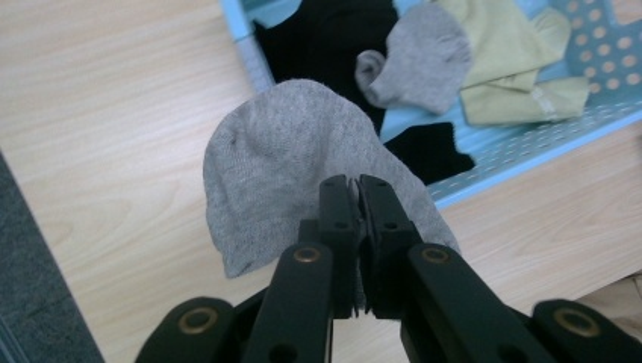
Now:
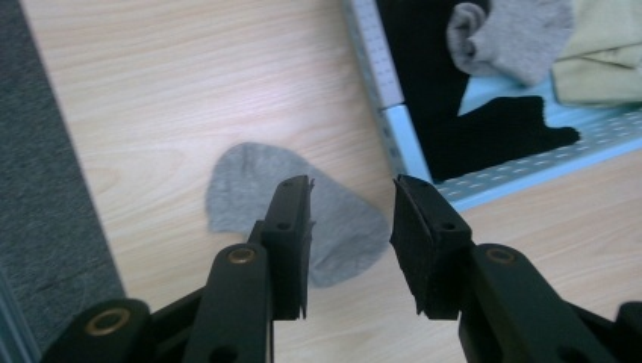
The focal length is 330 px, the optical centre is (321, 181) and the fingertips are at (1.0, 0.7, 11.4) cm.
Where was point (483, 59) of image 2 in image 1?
[388, 99]
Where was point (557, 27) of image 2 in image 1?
[458, 62]
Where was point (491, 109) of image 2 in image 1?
[406, 137]
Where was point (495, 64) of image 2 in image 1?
[402, 100]
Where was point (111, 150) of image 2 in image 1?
[62, 205]
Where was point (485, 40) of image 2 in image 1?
[384, 85]
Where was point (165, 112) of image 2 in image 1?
[110, 167]
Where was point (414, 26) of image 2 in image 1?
[325, 72]
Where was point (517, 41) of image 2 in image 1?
[419, 79]
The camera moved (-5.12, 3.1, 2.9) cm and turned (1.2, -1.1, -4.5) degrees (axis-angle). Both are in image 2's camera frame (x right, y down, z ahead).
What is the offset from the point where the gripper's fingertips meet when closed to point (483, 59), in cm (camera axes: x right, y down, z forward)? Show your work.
Match in image 1: (388, 99)
Lens distortion: small
Corrected for the turn = (388, 99) rotated by (-1.2, 1.1, 4.5) degrees = (400, 112)
Disparity in x = 400 - 483 = -83 px
Pixels from centre = 400 - 321 = 79 px
Depth = (focal length * move right - pixels from centre * move ahead) / disparity = (330 * (-5.12) - 79 * 2.9) / (-83) = (-1689.6 - 229.1) / (-83) = -1918.7 / (-83) = 23.1 cm
Right of the camera: about 11.5 cm
Down from the camera: about -8.7 cm
Offset = (right, down, depth) - fingertips = (11.5, -8.7, 23.1) - (1.0, 0.7, 11.4) = (10.5, -9.4, 11.7) cm
If I closed now, would that point be between the fingertips? no
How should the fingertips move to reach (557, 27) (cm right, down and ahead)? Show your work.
Match in image 1: (458, 62)
Lens distortion: small
Corrected for the turn = (458, 62) rotated by (-1.2, 1.1, 4.5) degrees = (473, 80)
Disparity in x = 473 - 557 = -84 px
Pixels from centre = 473 - 321 = 152 px
Depth = (focal length * move right - pixels from centre * move ahead) / disparity = (330 * (-5.12) - 152 * 2.9) / (-84) = (-1689.6 - 440.8) / (-84) = -2130.4 / (-84) = 25.4 cm
Right of the camera: about 18.4 cm
Down from the camera: about -12.0 cm
Offset = (right, down, depth) - fingertips = (18.4, -12.0, 25.4) - (1.0, 0.7, 11.4) = (17.4, -12.7, 14.0) cm
If I closed now, would that point be between the fingertips? no
